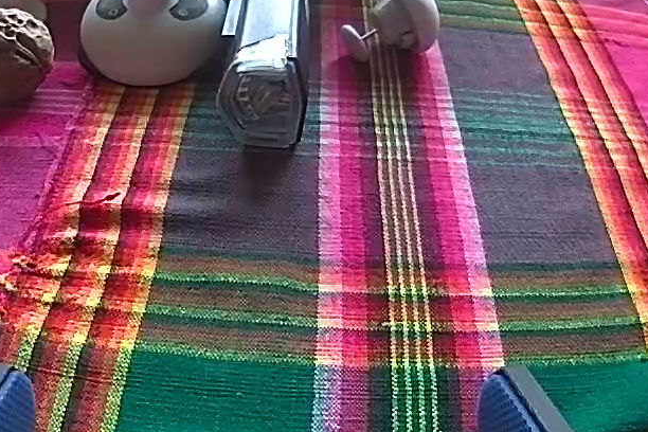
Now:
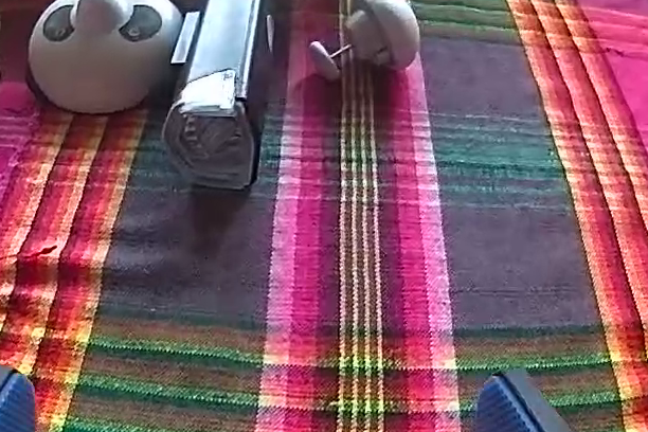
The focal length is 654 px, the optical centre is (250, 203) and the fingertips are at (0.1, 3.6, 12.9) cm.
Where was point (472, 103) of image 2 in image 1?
[488, 81]
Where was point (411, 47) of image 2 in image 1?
[432, 31]
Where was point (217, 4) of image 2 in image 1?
out of view
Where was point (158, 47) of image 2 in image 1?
[206, 25]
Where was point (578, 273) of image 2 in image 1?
[593, 220]
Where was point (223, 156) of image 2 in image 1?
[271, 118]
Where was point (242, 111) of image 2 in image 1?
[292, 73]
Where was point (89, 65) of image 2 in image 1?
[141, 41]
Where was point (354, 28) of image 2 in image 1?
[380, 14]
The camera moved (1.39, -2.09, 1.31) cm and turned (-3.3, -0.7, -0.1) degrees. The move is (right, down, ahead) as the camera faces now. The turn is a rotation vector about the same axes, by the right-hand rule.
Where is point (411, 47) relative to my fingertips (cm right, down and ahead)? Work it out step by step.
In image 1: (432, 31)
Lens distortion: too large to triangulate
Depth ~ 17.1 cm
Right of the camera ~ 4.4 cm
Down from the camera ~ -4.3 cm
Offset = (right, down, depth) - fingertips = (4.4, -4.3, 17.1) - (0.1, 3.6, 12.9) = (4.3, -7.9, 4.2) cm
If I closed now, would that point be between the fingertips? no
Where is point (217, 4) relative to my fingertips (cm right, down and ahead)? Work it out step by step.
In image 1: out of view, so can't triangulate
Depth ~ 16.2 cm
Right of the camera ~ -0.8 cm
Down from the camera ~ -5.1 cm
Offset = (right, down, depth) - fingertips = (-0.8, -5.1, 16.2) - (0.1, 3.6, 12.9) = (-0.9, -8.7, 3.3) cm
If I closed now, would that point be between the fingertips? no
